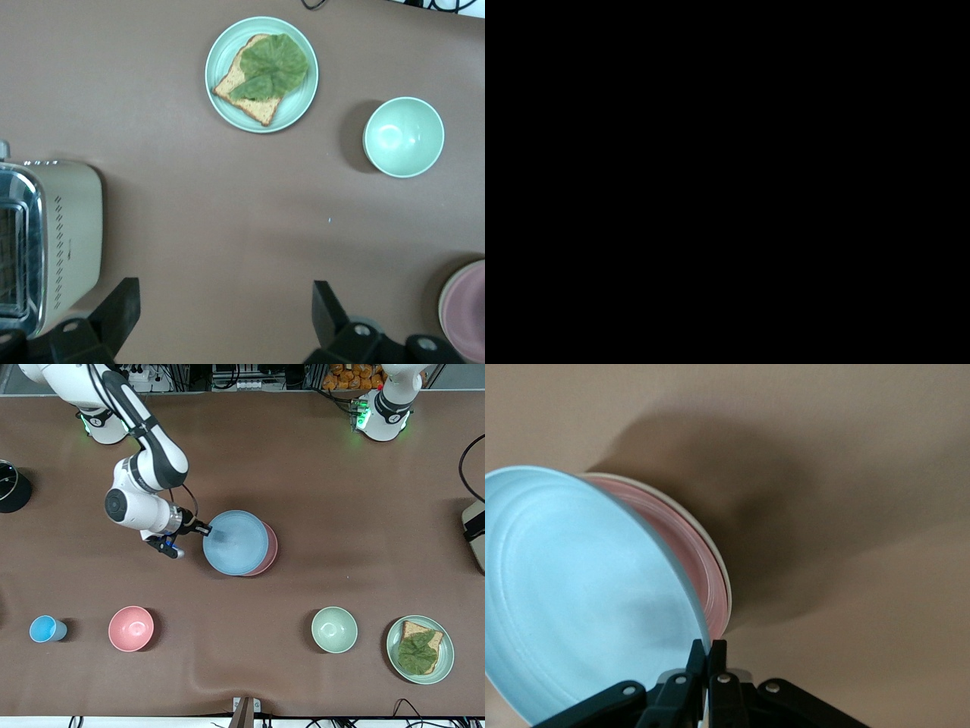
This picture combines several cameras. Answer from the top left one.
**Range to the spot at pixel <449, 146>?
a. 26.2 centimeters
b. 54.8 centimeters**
b. 54.8 centimeters

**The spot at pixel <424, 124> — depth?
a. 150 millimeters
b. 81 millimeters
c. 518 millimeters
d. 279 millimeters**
c. 518 millimeters

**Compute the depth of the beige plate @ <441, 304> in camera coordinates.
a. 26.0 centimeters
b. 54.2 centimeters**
b. 54.2 centimeters

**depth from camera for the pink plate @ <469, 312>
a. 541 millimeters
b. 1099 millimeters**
a. 541 millimeters

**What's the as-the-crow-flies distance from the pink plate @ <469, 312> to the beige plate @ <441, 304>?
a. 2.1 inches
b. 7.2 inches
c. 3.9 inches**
a. 2.1 inches

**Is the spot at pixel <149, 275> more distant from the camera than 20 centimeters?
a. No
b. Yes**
b. Yes

